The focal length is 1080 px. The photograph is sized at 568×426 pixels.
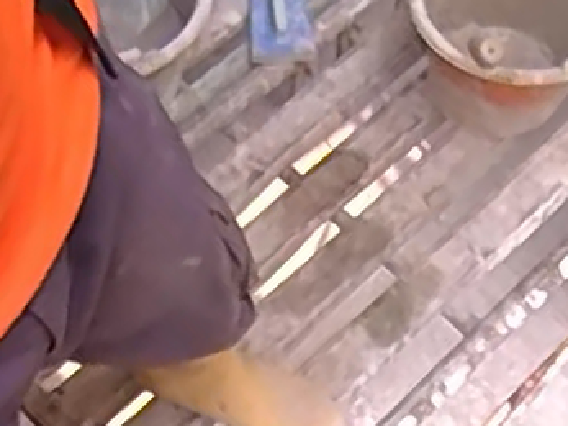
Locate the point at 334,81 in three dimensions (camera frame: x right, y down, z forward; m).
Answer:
(0.073, -0.192, 1.604)

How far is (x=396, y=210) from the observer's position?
1.488m

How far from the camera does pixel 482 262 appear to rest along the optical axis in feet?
4.779

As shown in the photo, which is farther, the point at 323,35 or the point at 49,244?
the point at 323,35

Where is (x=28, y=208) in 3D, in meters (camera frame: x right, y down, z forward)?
(-0.135, -0.002, 0.565)

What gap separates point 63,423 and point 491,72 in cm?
68.9

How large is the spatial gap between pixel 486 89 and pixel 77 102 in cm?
95.7

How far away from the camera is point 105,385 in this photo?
1312mm

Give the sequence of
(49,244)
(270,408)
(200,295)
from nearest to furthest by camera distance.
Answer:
(49,244)
(200,295)
(270,408)

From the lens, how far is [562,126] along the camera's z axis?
1573mm

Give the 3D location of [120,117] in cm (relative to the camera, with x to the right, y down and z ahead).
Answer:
(-10.4, -6.1, 68.7)

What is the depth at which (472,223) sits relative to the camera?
148.0cm

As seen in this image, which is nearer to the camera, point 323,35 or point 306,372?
point 306,372

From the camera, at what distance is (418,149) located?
1.550 m

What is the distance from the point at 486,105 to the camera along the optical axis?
1.514 meters

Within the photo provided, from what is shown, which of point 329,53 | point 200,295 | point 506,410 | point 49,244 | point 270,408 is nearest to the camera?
point 49,244

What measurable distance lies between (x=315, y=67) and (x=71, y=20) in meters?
1.028

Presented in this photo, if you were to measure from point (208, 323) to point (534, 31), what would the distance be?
0.926m

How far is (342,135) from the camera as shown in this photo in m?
1.556

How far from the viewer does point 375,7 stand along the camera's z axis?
5.471ft

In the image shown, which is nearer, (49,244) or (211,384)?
(49,244)

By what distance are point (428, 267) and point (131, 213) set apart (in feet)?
2.562

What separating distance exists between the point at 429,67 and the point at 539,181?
8.71 inches
